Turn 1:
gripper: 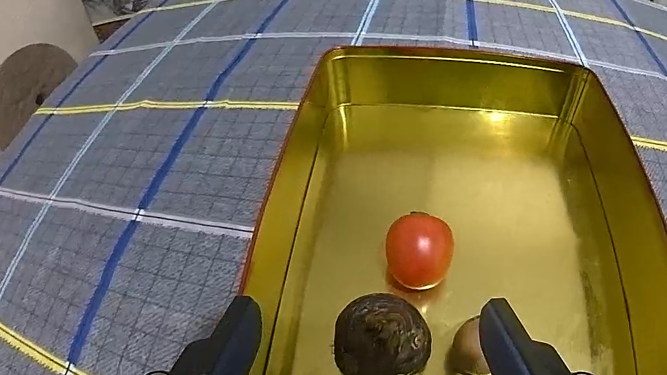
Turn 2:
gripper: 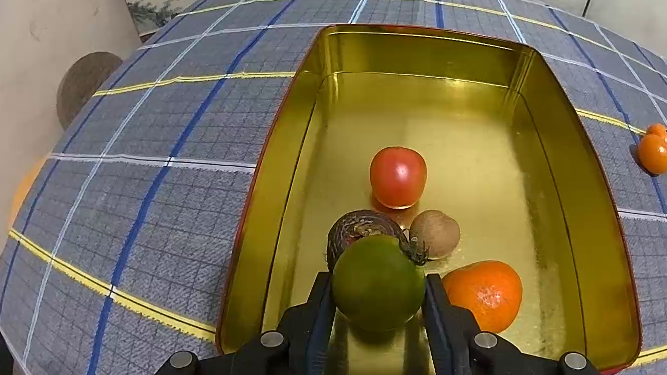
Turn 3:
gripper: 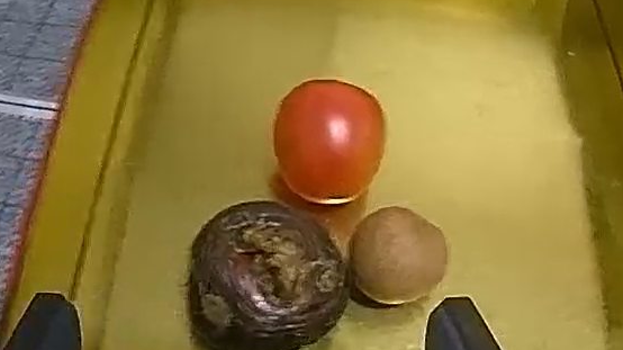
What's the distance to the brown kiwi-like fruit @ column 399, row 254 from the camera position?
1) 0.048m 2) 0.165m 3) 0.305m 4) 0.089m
2) 0.165m
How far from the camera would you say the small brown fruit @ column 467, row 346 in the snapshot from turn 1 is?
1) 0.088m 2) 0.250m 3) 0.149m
3) 0.149m
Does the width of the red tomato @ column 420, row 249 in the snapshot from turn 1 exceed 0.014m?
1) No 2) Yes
2) Yes
